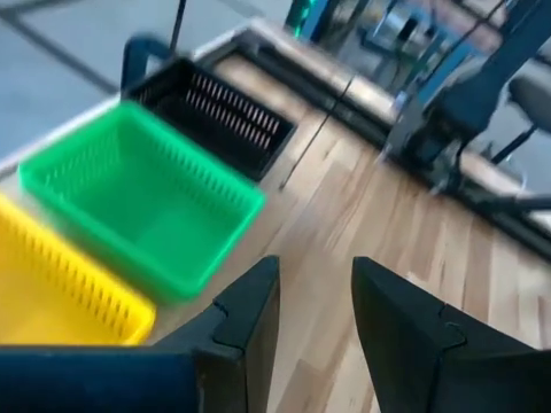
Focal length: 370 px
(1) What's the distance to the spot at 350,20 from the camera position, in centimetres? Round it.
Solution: Roughly 278 cm from the viewpoint.
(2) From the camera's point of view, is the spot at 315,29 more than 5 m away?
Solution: No.
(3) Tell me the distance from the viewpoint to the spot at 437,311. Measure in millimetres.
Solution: Maybe 70 mm.
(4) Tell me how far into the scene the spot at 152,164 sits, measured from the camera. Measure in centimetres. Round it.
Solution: It's about 37 cm away.
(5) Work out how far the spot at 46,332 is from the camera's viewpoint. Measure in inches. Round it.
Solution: Around 11 in.
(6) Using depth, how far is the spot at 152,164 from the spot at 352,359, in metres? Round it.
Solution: It's about 0.29 m.
